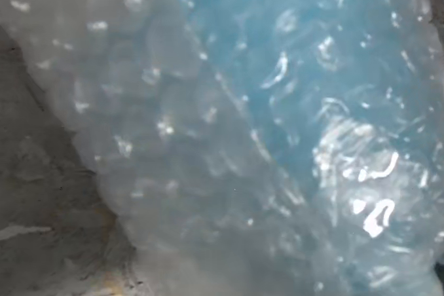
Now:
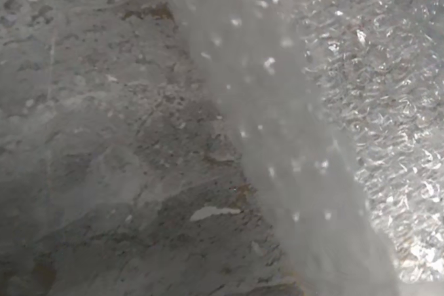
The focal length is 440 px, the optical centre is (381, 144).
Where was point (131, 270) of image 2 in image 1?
out of view
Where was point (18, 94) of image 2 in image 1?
out of view
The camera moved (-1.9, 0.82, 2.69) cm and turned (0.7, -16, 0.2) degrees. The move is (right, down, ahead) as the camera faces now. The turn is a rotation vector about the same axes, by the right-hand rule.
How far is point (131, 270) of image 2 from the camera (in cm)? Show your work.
Same point in image 1: out of view, so can't triangulate
Estimated depth ≈ 12.9 cm
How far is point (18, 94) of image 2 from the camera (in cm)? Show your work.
Same point in image 1: out of view, so can't triangulate
Estimated depth ≈ 12.4 cm
